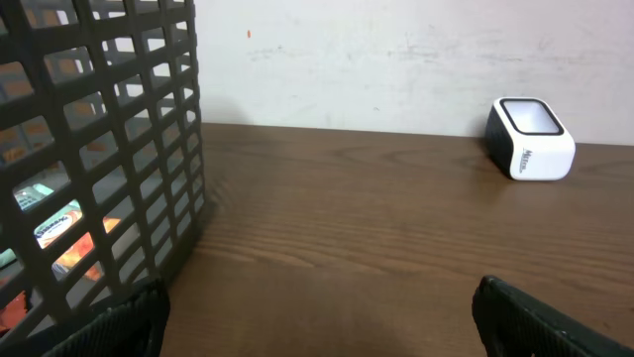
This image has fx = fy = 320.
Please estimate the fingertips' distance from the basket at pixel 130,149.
16.9cm

